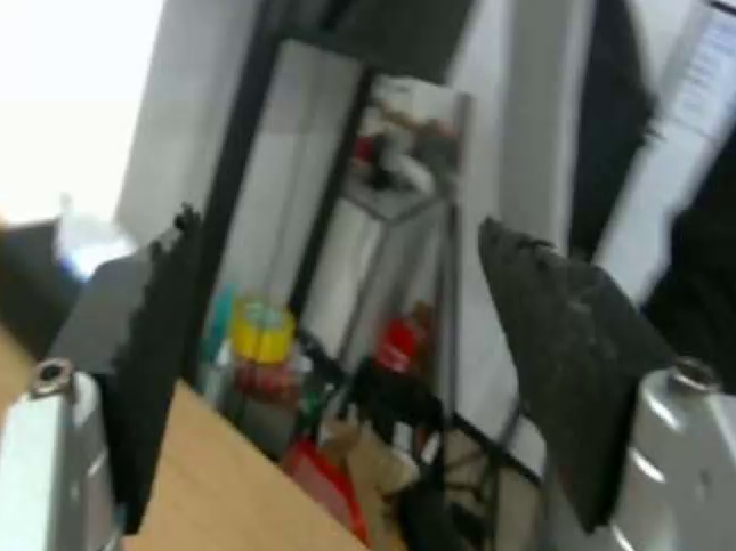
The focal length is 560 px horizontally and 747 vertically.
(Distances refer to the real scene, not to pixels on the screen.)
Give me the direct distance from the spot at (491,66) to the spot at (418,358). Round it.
0.98 m
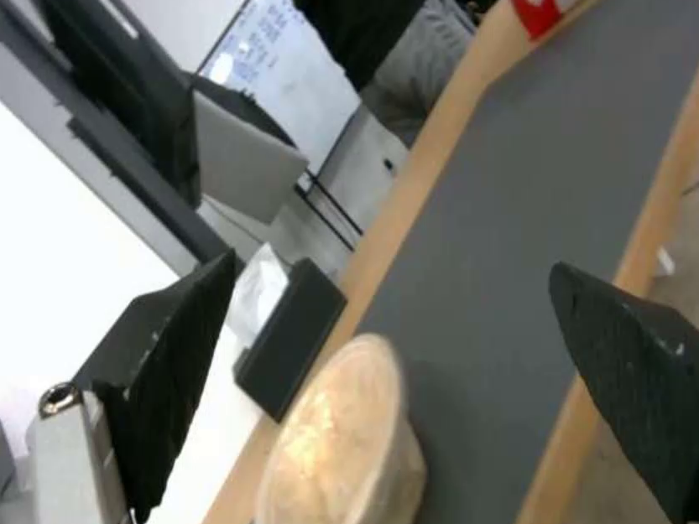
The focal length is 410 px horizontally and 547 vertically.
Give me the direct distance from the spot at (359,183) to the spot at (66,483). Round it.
3.06 m
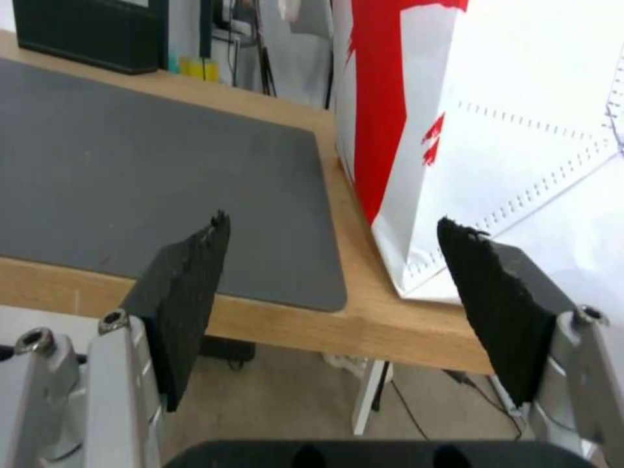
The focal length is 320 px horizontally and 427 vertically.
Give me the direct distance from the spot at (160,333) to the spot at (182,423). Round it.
1.01 m
